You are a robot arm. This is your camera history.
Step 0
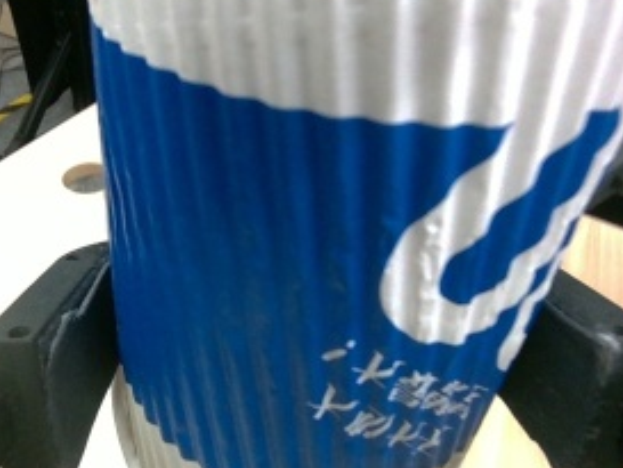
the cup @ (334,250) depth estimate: 53mm.
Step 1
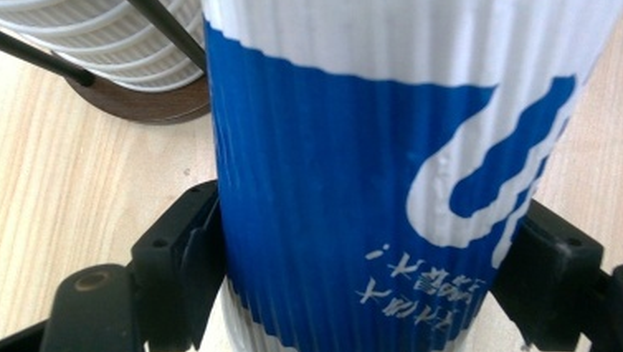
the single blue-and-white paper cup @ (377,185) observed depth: 53mm.
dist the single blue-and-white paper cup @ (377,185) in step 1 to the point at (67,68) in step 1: 166mm.
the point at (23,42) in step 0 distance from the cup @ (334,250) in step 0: 1630mm.
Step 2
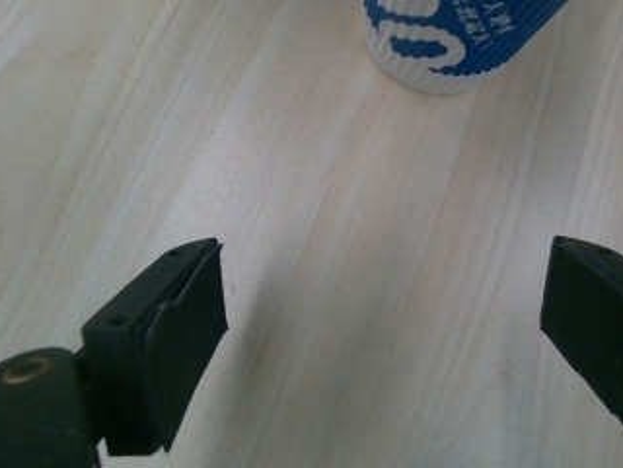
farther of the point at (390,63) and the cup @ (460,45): The point at (390,63).
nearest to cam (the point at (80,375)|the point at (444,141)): The point at (80,375).
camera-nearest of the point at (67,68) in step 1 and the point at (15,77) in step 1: The point at (67,68) in step 1.
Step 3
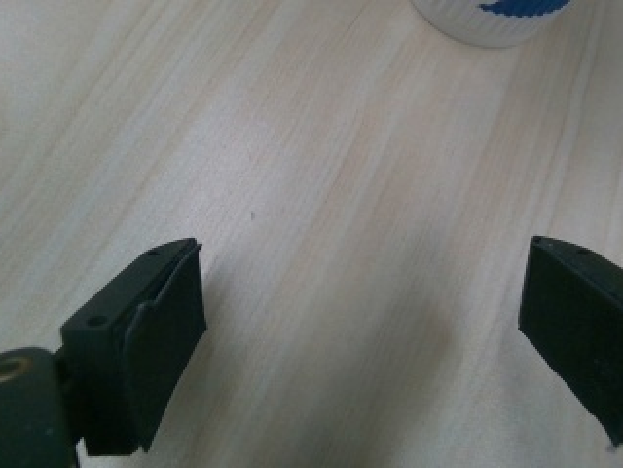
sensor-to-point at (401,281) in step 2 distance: 138mm.
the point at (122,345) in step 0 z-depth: 77mm.
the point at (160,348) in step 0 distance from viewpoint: 66mm.
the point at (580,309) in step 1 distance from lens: 61mm.
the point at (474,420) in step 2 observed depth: 129mm.
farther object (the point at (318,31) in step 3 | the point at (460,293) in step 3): The point at (318,31) in step 3.
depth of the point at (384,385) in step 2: 131mm.
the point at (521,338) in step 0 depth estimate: 74mm.
